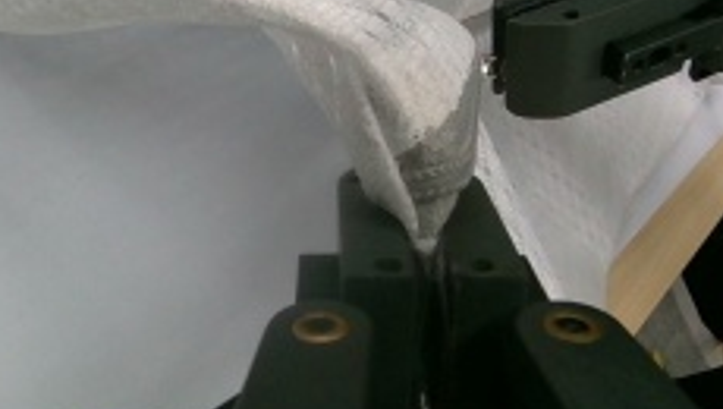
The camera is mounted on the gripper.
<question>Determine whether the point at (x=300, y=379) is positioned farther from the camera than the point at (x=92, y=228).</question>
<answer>no</answer>
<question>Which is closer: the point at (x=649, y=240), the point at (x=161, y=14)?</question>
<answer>the point at (x=161, y=14)</answer>
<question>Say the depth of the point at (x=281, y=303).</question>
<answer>about 19.4 cm</answer>
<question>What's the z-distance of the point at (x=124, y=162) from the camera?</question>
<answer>about 17.2 cm</answer>
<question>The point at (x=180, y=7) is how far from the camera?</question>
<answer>about 11.9 cm</answer>
